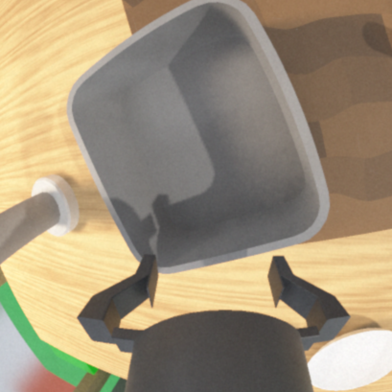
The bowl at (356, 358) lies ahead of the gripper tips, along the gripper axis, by 0.7 cm.
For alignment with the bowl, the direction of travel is right.
